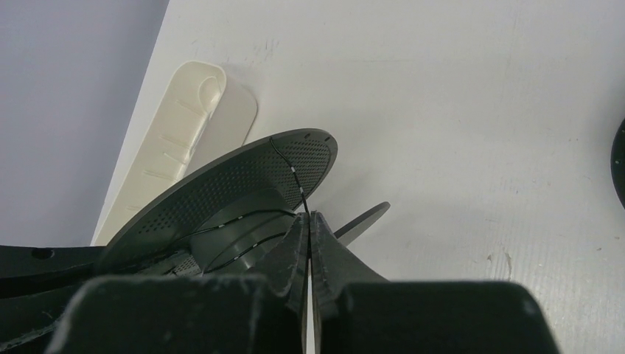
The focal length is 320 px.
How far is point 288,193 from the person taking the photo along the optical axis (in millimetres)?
244

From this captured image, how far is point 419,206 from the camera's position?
34.3 centimetres

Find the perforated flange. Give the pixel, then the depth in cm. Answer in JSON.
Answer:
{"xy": [222, 195], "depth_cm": 19.1}

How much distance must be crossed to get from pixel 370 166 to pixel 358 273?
0.306 metres

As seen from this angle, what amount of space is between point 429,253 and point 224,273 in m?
0.216

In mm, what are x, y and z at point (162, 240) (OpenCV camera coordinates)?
(-90, 36, 189)

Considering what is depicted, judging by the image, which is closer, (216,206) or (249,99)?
(216,206)

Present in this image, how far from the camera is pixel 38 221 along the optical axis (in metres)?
0.531

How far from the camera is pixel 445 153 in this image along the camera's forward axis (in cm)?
34.5

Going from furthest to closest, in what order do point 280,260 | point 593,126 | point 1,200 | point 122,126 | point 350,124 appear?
1. point 122,126
2. point 1,200
3. point 350,124
4. point 593,126
5. point 280,260

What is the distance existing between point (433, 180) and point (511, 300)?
33.1 cm

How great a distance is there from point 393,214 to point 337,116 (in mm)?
143

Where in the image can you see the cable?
[297, 181]

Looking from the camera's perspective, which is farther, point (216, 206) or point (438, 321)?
point (216, 206)

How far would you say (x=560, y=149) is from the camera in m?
0.303

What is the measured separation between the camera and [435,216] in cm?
33.4

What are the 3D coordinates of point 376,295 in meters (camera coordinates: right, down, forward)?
(0.006, 0.012, 0.032)

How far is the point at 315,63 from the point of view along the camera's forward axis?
1.446ft

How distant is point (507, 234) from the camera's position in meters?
0.305
